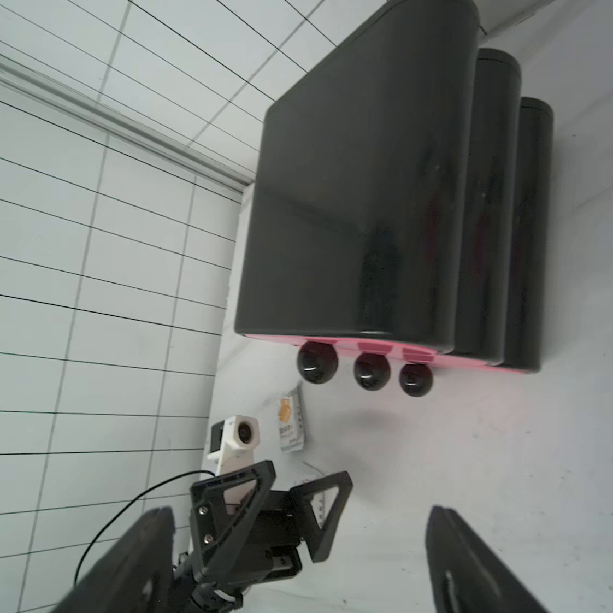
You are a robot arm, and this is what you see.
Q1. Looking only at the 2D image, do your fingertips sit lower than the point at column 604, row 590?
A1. No.

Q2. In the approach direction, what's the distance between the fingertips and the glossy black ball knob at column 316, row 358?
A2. Approx. 17.1 centimetres.

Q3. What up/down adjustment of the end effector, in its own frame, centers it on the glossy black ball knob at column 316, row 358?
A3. 5.9 centimetres down.

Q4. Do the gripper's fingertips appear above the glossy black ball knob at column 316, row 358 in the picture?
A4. No.

